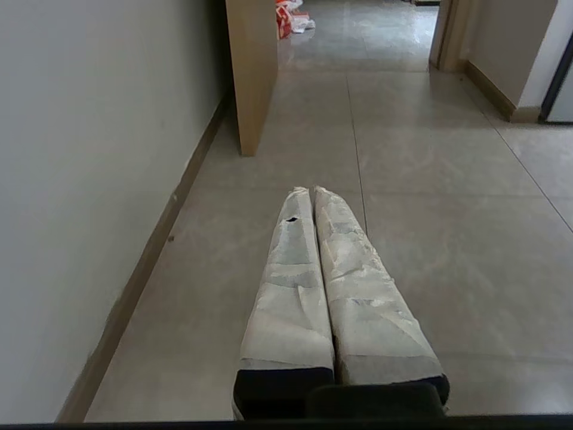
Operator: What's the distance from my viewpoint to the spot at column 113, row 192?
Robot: 2.8 feet
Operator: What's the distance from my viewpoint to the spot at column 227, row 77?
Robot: 6.3 feet
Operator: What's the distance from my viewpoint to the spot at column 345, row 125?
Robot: 5.6 feet
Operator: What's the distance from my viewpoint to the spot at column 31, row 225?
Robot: 2.0 feet
